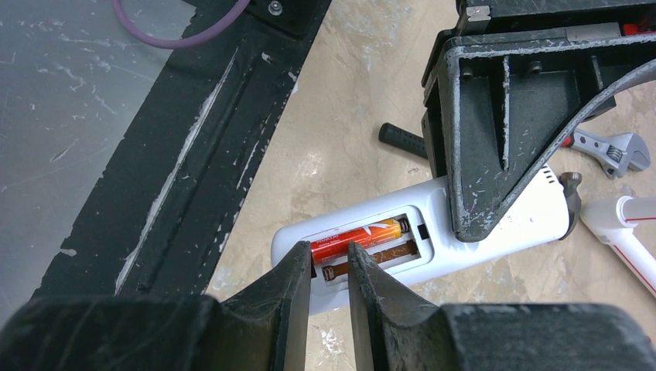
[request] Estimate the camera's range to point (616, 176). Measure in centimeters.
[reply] 41.0 centimeters
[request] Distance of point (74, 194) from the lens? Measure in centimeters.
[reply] 25.7 centimeters
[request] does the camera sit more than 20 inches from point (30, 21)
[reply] no
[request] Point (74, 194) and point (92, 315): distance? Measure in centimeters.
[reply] 28.6 centimeters
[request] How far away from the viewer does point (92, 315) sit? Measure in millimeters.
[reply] 32 millimeters
